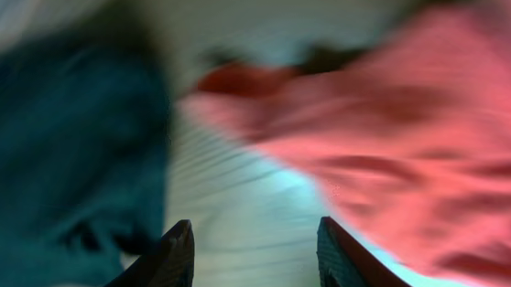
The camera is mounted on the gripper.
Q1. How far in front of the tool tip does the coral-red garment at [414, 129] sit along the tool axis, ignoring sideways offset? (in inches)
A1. 1.9 in

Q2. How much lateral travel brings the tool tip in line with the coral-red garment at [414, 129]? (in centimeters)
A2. right: 7.1 cm

